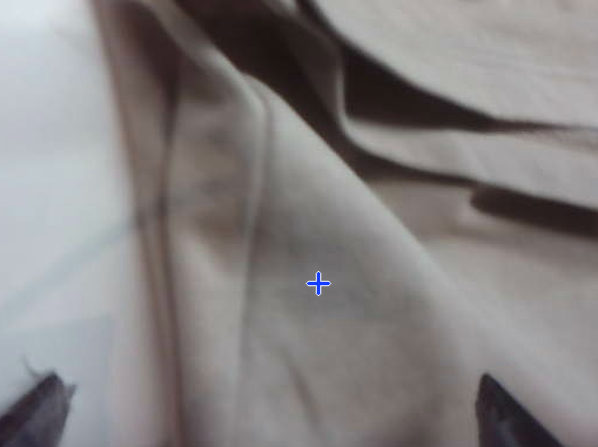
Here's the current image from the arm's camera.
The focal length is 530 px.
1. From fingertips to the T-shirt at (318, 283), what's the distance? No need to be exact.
3 cm.
